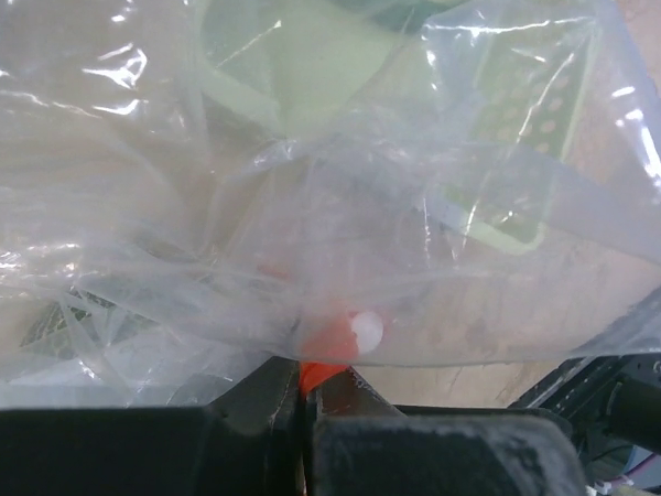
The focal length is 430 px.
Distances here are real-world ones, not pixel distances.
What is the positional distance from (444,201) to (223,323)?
0.527 ft

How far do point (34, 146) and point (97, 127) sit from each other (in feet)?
0.09

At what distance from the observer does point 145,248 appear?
0.20 meters

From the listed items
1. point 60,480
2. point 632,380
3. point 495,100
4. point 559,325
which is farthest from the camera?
point 632,380

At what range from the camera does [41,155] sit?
18.5 centimetres

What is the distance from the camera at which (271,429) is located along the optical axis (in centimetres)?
6.2

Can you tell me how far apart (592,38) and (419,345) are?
11.46 inches

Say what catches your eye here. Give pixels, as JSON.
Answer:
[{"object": "clear zip-top bag", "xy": [340, 211]}]

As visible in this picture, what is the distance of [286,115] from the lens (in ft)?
0.74

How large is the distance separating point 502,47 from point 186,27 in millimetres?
225

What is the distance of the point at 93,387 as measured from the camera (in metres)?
0.19

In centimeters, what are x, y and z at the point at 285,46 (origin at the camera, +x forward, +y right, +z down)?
(22.3, -2.3, -10.4)

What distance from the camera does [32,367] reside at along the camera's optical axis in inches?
7.13

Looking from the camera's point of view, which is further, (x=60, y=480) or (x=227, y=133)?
(x=227, y=133)

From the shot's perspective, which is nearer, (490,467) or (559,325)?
(490,467)

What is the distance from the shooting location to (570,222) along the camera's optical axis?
0.34 meters

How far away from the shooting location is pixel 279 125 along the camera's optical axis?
0.22m

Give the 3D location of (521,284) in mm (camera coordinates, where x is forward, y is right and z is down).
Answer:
(324, 146, 28)
